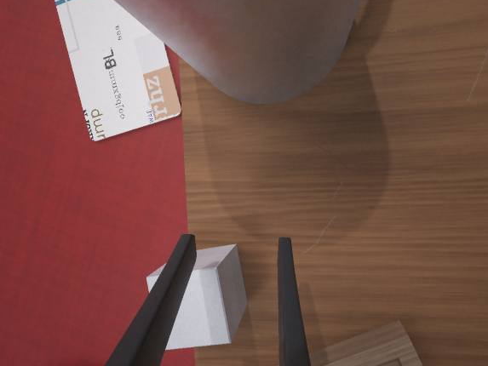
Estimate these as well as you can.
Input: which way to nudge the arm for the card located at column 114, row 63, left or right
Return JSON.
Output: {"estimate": "left"}
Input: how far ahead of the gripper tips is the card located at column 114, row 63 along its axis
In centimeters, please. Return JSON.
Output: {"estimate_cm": 7.6}
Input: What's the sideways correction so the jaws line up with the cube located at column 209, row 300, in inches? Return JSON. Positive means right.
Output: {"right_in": -0.5}
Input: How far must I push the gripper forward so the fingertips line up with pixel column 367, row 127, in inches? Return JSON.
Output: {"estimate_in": 1.9}
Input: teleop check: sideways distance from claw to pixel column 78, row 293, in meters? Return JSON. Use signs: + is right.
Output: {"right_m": -0.096}
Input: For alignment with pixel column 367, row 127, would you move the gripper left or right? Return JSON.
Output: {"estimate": "right"}
